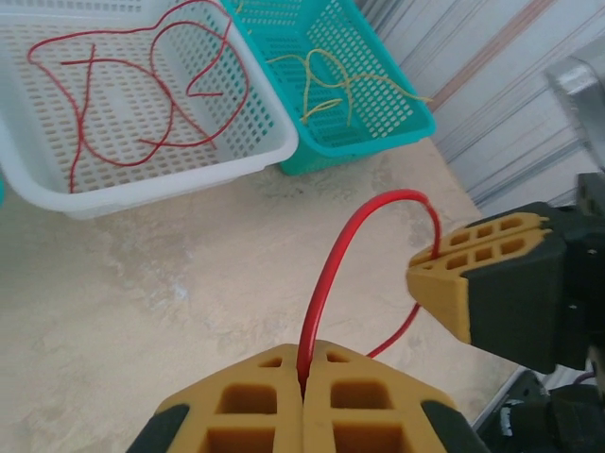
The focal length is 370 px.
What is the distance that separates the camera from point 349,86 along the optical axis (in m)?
0.59

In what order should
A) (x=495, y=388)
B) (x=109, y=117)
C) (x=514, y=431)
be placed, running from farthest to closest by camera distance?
(x=495, y=388), (x=514, y=431), (x=109, y=117)

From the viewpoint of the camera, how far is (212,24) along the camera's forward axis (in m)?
0.45

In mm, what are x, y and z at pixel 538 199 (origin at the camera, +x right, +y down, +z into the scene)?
(447, -46, 680)

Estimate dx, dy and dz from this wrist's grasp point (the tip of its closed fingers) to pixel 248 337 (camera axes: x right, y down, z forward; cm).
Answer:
(-5.4, 8.6, 29.6)

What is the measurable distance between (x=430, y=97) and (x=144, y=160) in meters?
0.63

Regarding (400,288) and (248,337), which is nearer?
(248,337)

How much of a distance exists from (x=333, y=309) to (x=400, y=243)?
0.565 ft

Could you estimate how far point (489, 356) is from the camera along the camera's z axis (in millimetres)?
540

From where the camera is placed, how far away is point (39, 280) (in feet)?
1.07

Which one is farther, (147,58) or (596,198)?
(147,58)

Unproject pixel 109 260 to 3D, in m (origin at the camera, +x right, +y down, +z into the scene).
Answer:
(-0.186, 0.036, 0.360)

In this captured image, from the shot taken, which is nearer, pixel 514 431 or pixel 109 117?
pixel 109 117

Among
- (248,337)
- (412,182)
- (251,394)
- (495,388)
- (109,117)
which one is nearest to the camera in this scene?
(251,394)

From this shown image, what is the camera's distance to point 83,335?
1.058ft

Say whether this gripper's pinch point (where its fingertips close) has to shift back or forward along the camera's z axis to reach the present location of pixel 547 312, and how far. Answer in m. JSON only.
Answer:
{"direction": "forward", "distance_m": 0.049}

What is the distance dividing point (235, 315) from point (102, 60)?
35.1 centimetres

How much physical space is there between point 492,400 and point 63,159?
2.003ft

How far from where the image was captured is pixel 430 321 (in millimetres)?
517

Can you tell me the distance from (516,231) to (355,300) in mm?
328

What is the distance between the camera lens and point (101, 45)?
46.2 cm

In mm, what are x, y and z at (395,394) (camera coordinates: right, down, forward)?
(17, 31, 66)

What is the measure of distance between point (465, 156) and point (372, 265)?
1.314 feet

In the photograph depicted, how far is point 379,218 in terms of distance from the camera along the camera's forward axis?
56.5 cm

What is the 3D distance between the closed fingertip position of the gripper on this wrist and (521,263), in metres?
0.10

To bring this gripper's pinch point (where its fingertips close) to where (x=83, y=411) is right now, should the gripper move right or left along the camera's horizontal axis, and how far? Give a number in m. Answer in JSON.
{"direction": "left", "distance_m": 0.177}

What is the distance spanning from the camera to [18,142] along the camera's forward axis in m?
0.29
